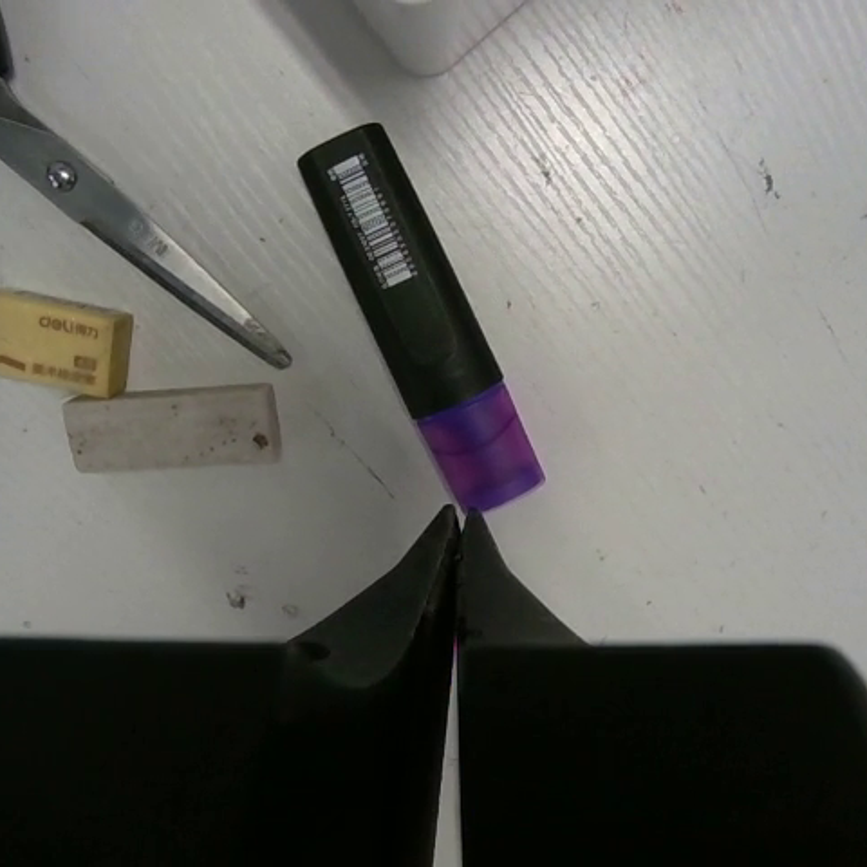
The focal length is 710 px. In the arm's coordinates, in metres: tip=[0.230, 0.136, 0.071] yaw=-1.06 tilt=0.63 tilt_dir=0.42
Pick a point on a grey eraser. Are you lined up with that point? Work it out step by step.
Grey eraser: pixel (170, 428)
Spot straight below the gripper: (455, 461)
Error right in the picture ~ -0.077 m
Error up in the picture ~ 0.009 m
Picture right, in the arm's axes = (cos(yaw), sin(yaw)) = (cos(-1.06), sin(-1.06)) = (0.489, -0.872)
Picture up, in the arm's axes = (-sin(yaw), cos(yaw)) = (0.872, 0.489)
Move = error right * picture right + error up * picture up = -0.077 * (0.489, -0.872) + 0.009 * (0.872, 0.489) = (-0.030, 0.072) m
New position = tip + move = (0.230, 0.136) + (-0.030, 0.072) = (0.200, 0.208) m
Length of the move = sqrt((-0.030)**2 + 0.072**2) = 0.078 m
Lined up (within 0.02 m)? 0.078 >= 0.02, so no
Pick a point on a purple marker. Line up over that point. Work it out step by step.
Purple marker: pixel (414, 306)
Spot straight below the gripper: (455, 461)
Error right in the picture ~ -0.010 m
Error up in the picture ~ 0.042 m
Picture right, in the arm's axes = (cos(yaw), sin(yaw)) = (cos(-1.06), sin(-1.06)) = (0.489, -0.872)
Picture up, in the arm's axes = (-sin(yaw), cos(yaw)) = (0.872, 0.489)
Move = error right * picture right + error up * picture up = -0.010 * (0.489, -0.872) + 0.042 * (0.872, 0.489) = (0.032, 0.029) m
New position = tip + move = (0.230, 0.136) + (0.032, 0.029) = (0.262, 0.165) m
Length of the move = sqrt(0.032**2 + 0.029**2) = 0.043 m
Lined up to begin with (within 0.02 m)? 0.043 >= 0.02, so no
